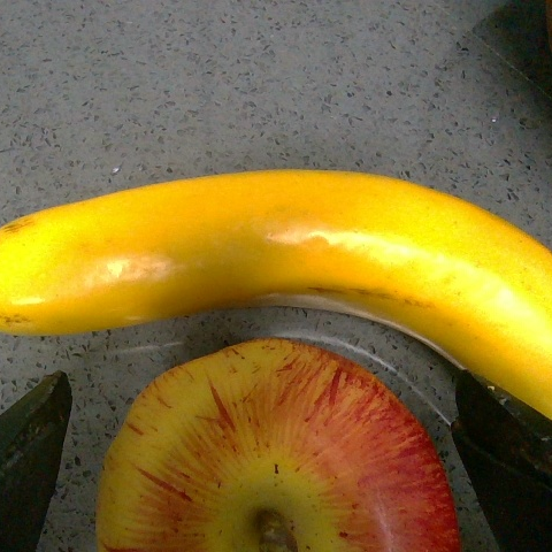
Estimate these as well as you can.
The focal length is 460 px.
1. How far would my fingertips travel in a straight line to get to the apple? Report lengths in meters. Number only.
0.029
